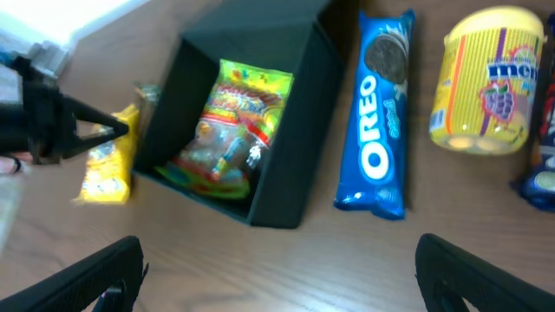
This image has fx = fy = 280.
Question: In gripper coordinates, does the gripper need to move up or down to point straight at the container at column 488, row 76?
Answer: up

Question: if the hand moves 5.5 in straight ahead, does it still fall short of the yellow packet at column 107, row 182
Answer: yes

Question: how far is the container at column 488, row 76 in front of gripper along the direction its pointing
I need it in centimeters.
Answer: 10.8

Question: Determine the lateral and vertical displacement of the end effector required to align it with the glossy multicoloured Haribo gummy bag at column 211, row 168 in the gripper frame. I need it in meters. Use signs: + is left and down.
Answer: (0.077, 0.081)

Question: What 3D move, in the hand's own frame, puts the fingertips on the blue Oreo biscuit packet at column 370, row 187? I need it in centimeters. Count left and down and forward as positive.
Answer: (-7.4, 4.4, 11.8)

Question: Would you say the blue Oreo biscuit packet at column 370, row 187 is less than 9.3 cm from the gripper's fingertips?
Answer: no

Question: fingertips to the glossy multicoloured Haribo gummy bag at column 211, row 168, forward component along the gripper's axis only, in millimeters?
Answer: 223

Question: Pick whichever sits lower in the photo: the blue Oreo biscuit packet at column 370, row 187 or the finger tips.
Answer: the finger tips

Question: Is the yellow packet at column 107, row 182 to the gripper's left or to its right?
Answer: left

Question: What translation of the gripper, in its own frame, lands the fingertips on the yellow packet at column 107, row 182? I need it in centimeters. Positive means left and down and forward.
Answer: (26.7, 15.2, 31.0)

